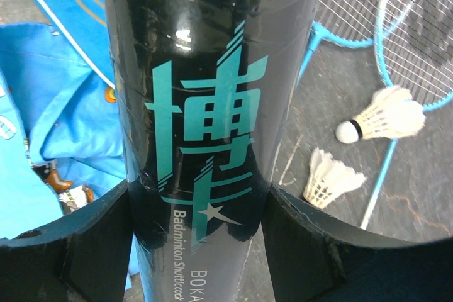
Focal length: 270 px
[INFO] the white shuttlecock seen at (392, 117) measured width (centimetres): 5.2
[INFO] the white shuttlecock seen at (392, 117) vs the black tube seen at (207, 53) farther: white shuttlecock
